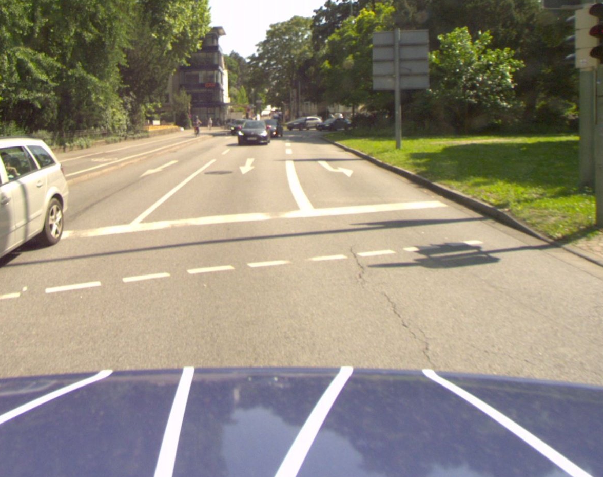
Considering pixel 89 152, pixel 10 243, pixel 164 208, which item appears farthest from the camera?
pixel 89 152

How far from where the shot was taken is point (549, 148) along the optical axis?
1990 cm

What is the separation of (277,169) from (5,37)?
36.2 ft

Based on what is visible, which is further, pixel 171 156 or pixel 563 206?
pixel 171 156

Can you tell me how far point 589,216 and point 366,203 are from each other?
3545mm

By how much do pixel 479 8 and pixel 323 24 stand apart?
25.1 meters

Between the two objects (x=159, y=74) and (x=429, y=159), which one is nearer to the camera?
(x=429, y=159)

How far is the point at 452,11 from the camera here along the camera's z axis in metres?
31.2

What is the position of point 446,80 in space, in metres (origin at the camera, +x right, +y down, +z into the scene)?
(8.02, -9.01, 28.02)

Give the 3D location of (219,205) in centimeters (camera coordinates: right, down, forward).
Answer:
(-170, -64, 954)

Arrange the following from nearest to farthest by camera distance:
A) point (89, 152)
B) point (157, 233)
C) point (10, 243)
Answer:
point (10, 243)
point (157, 233)
point (89, 152)

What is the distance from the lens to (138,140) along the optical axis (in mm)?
31824

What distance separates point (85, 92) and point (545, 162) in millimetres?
18210

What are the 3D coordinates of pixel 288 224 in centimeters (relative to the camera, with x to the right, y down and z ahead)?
(-28, -25, 817)

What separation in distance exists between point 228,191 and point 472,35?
2643cm

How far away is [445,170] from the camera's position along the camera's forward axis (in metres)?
14.3

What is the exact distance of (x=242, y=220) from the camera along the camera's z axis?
27.2ft

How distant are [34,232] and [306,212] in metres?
5.22

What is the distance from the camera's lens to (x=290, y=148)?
2602cm

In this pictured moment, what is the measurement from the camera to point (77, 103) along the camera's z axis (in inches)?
795

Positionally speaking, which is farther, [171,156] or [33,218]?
[171,156]

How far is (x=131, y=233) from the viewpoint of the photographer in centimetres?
707

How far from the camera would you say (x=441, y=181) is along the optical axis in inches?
491
